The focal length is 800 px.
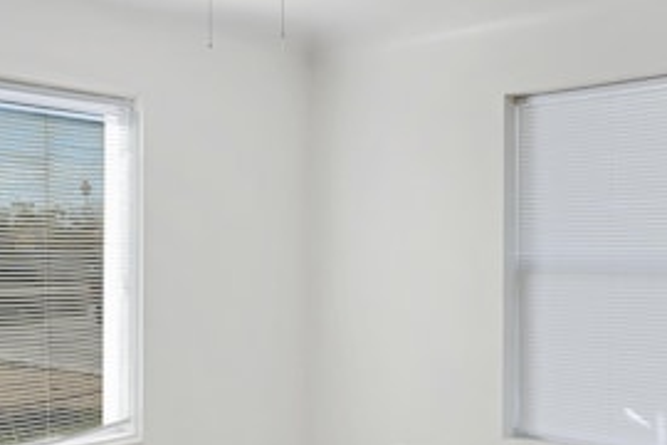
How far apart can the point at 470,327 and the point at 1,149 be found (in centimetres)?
237

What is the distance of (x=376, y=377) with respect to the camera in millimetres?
4385

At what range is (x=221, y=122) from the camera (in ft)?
13.9

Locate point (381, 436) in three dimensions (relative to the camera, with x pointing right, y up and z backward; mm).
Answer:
(258, -1173, -4339)

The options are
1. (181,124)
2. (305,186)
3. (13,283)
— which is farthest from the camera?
(305,186)

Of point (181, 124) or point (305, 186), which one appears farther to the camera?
point (305, 186)

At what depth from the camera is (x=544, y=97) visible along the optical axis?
395cm

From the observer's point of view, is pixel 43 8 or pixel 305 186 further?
pixel 305 186

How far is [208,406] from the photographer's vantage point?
409 centimetres

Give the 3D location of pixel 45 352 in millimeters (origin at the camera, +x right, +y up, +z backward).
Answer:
(-1309, -590, -3518)

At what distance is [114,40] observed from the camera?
3747 mm

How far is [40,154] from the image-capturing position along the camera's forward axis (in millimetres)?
3546

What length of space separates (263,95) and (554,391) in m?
2.18

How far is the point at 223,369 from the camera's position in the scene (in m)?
4.18

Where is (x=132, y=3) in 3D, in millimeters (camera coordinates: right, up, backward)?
(-943, 1009, -3751)

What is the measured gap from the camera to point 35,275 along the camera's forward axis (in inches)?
138

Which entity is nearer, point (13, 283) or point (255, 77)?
point (13, 283)

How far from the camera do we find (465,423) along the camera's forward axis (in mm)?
4029

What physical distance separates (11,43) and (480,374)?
265 centimetres

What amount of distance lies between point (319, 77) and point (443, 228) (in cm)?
121

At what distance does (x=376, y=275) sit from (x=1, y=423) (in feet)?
6.83

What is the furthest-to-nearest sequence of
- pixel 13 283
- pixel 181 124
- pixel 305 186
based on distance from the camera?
pixel 305 186 > pixel 181 124 > pixel 13 283

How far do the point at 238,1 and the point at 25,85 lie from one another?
1.05m
